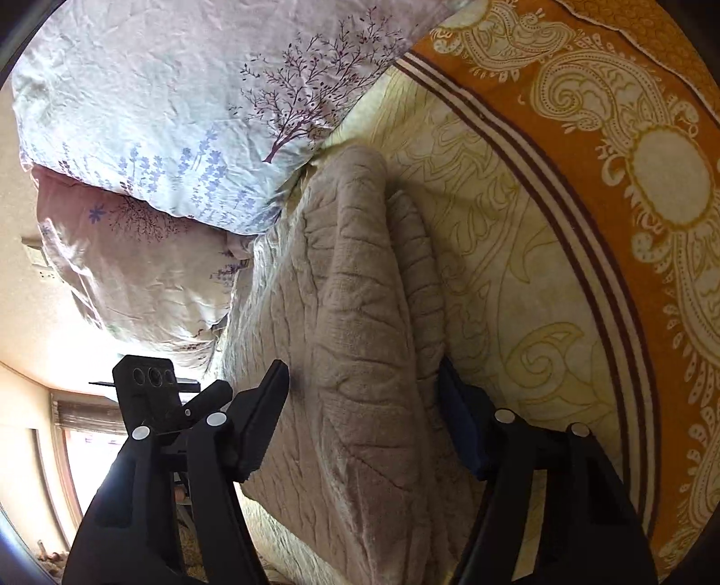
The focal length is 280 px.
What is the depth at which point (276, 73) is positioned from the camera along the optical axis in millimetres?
120

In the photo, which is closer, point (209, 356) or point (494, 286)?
point (494, 286)

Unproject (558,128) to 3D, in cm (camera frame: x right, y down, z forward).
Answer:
(8.0, -6.6, 7.5)

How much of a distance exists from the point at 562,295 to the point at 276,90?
0.603ft

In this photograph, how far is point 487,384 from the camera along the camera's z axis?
0.100 m

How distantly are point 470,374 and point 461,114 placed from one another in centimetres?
12.2

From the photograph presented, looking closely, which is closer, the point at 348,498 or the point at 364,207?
the point at 348,498

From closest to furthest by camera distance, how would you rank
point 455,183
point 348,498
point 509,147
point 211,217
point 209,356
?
point 348,498 < point 509,147 < point 455,183 < point 211,217 < point 209,356

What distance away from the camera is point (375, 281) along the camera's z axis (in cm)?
9.5

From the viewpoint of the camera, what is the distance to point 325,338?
0.310 ft

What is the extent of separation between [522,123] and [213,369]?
638 millimetres

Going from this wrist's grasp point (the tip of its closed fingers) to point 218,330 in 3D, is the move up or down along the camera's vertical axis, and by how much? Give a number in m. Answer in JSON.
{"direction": "down", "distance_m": 0.036}

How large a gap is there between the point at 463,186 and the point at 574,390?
3.71 inches

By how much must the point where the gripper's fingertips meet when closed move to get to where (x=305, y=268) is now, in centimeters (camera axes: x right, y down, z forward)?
(-2.7, -4.8, 0.2)

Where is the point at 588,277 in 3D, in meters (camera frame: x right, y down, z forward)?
(0.079, -0.005, 0.072)

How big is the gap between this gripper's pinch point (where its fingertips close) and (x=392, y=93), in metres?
0.165

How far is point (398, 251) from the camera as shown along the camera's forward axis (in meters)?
0.123

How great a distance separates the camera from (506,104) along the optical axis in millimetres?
91

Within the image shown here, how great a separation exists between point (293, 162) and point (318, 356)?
6.80 inches

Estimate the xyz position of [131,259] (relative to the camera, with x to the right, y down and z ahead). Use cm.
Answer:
(-28.6, -4.2, 26.1)

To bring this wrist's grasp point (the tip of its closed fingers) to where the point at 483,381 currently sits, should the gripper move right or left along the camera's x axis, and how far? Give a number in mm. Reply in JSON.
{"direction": "right", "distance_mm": 50}

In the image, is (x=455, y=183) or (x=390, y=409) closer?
(x=390, y=409)

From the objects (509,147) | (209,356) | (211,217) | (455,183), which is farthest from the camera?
(209,356)

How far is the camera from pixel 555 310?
8.1 centimetres

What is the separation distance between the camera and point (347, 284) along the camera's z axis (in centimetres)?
9.6

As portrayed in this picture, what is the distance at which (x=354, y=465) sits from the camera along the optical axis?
0.073m
